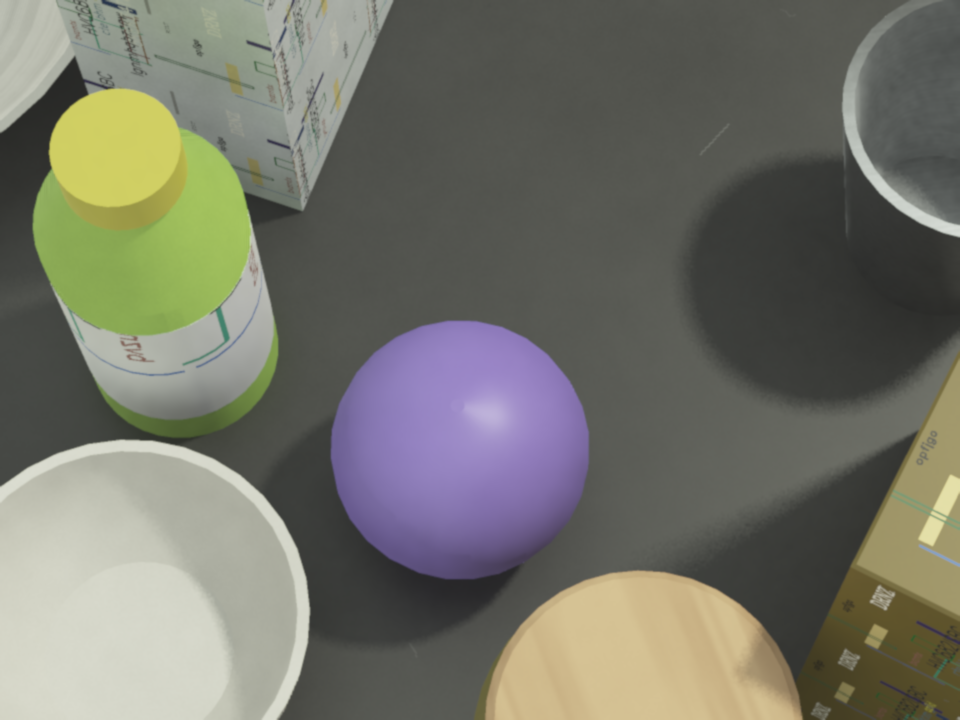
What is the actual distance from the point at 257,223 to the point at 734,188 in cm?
13.6

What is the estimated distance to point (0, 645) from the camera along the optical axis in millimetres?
625

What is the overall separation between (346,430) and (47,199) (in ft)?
0.310

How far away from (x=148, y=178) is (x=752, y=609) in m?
0.205

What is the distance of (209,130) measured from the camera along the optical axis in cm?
65.4

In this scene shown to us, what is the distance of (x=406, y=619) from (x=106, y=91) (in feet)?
0.557

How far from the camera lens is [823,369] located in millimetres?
665

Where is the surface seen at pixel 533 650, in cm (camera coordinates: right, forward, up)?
(1.1, 51.2, -6.2)

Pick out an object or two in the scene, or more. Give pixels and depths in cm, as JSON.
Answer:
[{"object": "ball", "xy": [460, 450], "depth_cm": 58.9}]

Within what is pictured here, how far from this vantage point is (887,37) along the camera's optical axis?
0.620 m

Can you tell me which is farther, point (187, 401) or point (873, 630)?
point (187, 401)

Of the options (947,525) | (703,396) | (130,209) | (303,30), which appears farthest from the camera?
(703,396)

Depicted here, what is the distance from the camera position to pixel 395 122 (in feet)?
2.275

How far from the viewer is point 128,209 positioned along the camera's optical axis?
54.7 centimetres

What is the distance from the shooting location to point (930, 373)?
2.178 ft

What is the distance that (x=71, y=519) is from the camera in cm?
63.3

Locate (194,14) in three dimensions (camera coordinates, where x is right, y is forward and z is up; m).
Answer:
(-0.070, 0.591, 0.085)

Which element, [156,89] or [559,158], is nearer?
[156,89]
